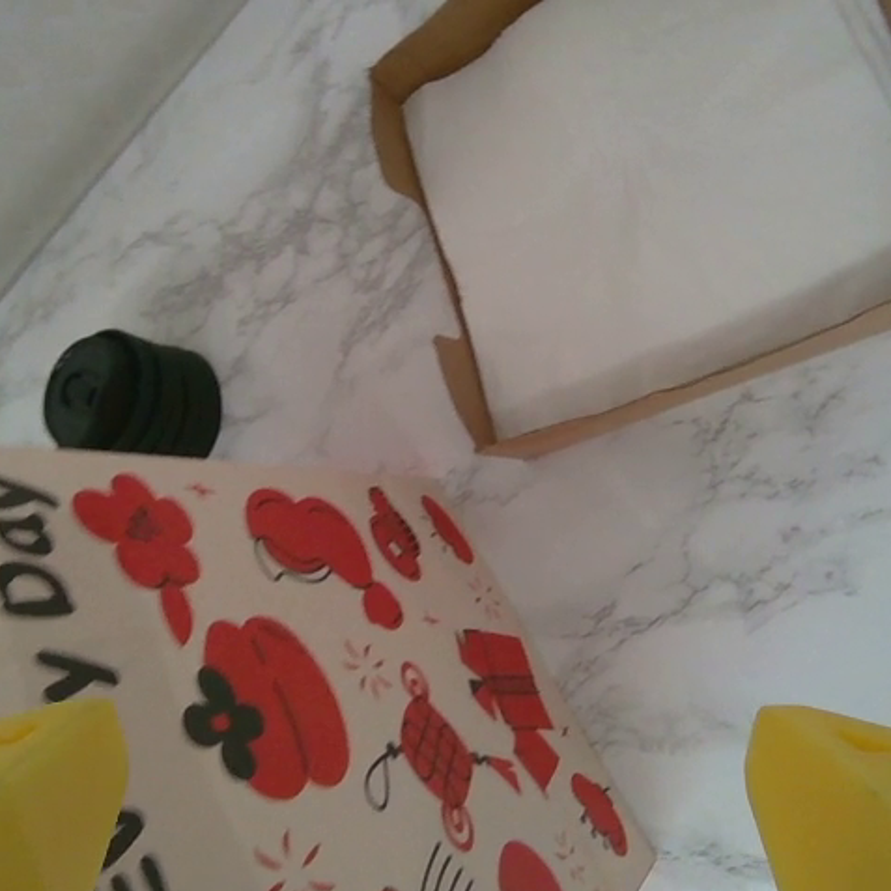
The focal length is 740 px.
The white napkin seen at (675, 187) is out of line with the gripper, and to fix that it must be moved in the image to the left.
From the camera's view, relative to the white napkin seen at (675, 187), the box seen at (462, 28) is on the left.
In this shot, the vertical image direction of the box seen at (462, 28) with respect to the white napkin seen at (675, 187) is up.
